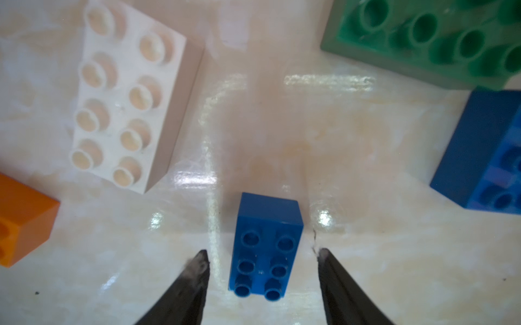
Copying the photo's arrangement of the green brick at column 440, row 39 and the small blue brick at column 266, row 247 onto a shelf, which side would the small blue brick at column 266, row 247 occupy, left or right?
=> left
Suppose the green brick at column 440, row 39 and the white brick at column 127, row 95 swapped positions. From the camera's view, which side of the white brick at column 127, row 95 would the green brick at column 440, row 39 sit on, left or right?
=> left
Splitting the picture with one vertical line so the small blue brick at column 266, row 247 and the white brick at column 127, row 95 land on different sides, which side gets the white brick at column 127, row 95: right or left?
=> left
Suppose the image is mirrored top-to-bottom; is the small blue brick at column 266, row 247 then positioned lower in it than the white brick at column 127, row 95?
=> no
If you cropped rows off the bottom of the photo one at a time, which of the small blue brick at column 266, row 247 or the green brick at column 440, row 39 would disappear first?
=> the small blue brick
